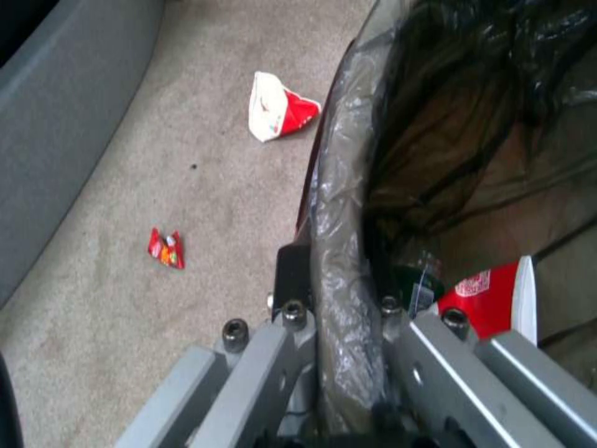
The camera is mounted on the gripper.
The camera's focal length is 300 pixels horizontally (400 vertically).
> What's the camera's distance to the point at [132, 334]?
507mm.
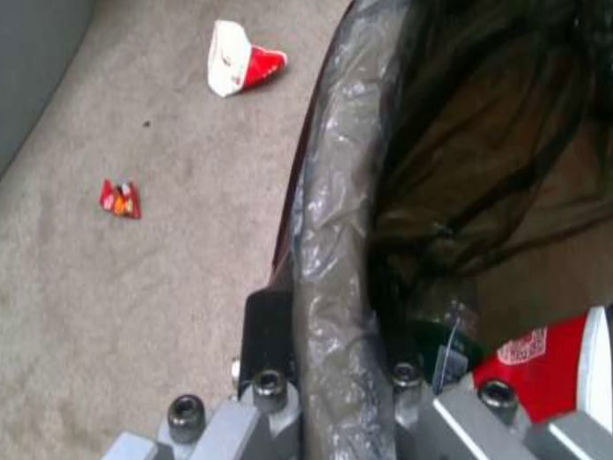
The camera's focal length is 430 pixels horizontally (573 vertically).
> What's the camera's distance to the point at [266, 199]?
702mm.
